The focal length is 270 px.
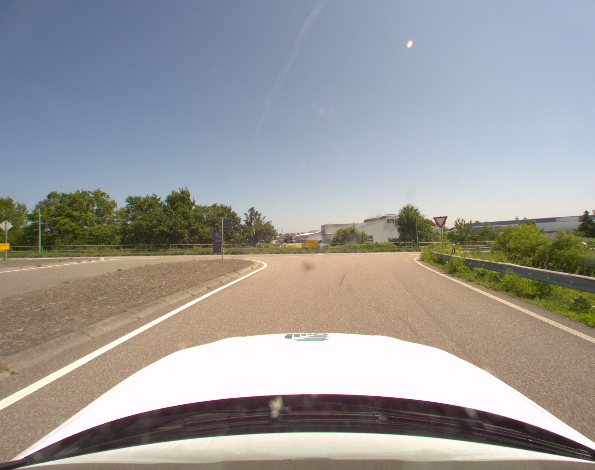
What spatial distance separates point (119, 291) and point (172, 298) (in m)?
1.76

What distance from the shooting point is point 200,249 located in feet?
117

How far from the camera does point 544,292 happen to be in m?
6.08

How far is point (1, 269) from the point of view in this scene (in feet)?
43.8

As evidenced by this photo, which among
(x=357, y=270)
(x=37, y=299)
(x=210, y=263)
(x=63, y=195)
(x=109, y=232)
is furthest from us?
(x=63, y=195)

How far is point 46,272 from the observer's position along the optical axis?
41.5ft

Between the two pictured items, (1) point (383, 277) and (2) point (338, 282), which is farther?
(1) point (383, 277)

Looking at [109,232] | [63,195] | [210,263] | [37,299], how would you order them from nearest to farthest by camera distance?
[37,299]
[210,263]
[109,232]
[63,195]

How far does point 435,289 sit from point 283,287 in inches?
167

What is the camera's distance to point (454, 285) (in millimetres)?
7882

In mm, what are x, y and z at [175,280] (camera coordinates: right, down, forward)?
(-3915, 1442, 8697)

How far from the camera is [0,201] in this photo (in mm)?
37032

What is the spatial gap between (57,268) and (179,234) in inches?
869

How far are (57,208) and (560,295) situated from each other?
49.3 metres

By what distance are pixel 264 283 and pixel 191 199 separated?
3469 cm

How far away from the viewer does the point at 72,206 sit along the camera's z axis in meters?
38.4

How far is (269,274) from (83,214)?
4231 cm

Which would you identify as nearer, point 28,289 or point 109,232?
point 28,289

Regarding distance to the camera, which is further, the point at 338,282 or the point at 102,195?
the point at 102,195

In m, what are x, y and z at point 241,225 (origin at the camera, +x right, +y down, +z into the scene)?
(-8.23, -1.46, 39.62)

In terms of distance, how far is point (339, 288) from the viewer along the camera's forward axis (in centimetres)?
747

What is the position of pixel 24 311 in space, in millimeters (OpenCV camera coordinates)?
(-5130, 1424, 5168)

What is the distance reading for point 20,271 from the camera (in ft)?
44.5
